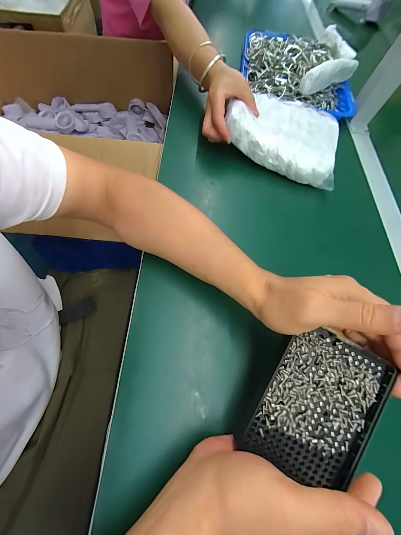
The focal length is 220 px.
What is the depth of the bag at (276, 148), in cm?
41.2
